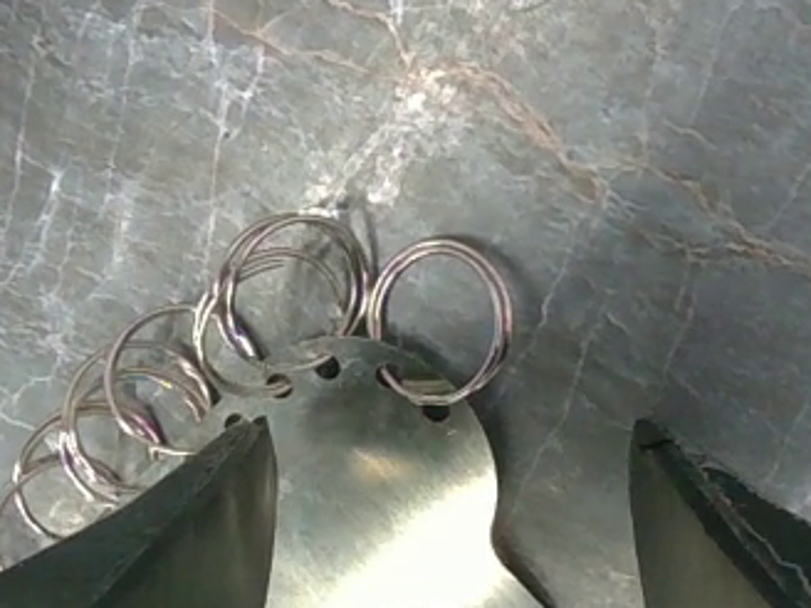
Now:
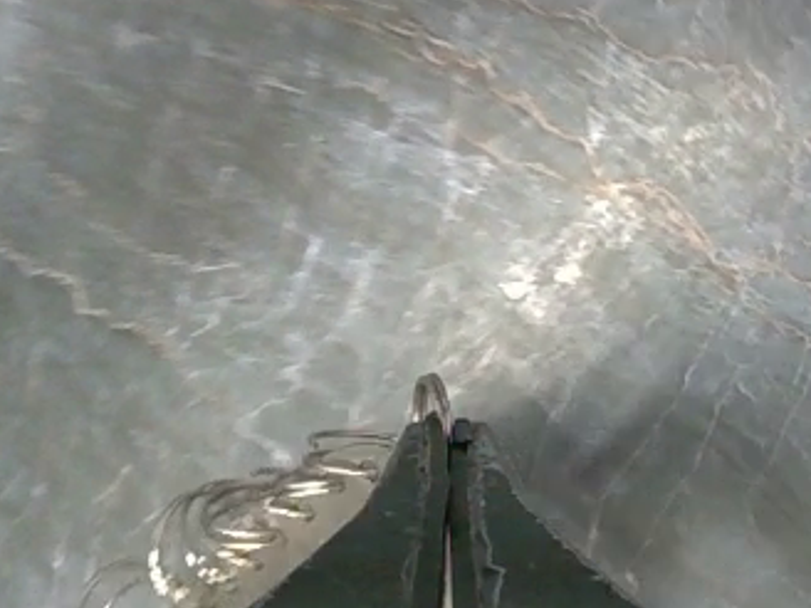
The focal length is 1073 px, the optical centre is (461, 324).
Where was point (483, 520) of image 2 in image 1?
on the gripper
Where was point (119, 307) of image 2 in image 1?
out of view
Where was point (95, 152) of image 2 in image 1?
out of view
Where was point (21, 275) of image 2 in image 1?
out of view
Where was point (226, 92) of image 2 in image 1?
out of view
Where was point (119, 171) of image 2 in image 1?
out of view
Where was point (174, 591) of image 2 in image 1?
out of view
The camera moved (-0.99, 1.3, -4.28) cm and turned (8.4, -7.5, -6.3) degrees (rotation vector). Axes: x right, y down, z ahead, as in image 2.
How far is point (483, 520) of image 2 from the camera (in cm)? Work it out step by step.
Same point in image 1: it moves with the camera, so can't triangulate
Depth by eye ≈ 10.5 cm
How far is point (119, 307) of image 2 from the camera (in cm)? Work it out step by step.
Same point in image 1: out of view, so can't triangulate
Depth by eye ≈ 24.4 cm
